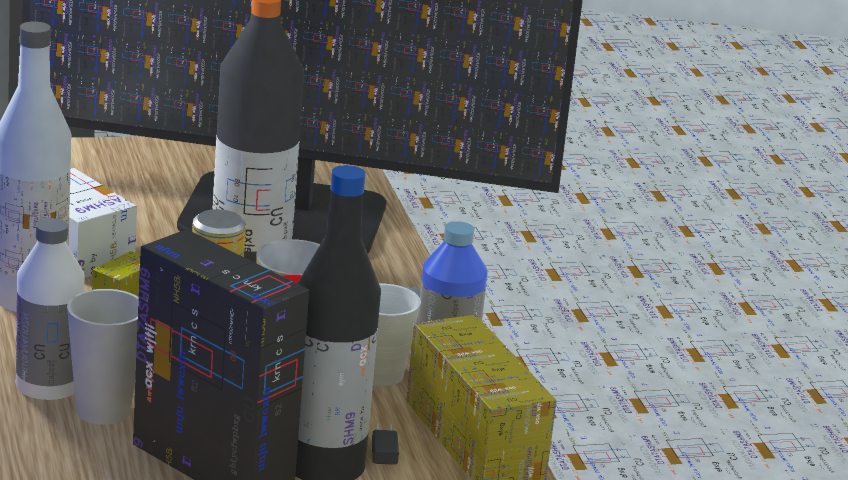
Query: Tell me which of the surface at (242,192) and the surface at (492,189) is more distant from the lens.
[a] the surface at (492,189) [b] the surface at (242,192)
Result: [a] the surface at (492,189)
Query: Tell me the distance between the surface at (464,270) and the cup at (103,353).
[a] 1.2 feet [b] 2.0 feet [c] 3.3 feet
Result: [a] 1.2 feet
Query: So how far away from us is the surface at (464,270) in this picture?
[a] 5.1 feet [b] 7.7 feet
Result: [b] 7.7 feet
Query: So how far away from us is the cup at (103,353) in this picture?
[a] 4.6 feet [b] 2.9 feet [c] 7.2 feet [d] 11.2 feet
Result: [c] 7.2 feet
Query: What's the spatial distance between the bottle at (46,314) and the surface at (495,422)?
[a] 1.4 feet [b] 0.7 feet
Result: [a] 1.4 feet
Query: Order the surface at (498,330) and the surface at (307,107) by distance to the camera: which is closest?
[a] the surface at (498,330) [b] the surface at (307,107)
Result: [b] the surface at (307,107)
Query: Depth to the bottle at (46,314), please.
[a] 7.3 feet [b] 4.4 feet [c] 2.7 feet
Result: [a] 7.3 feet
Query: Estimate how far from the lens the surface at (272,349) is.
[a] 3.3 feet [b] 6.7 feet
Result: [b] 6.7 feet
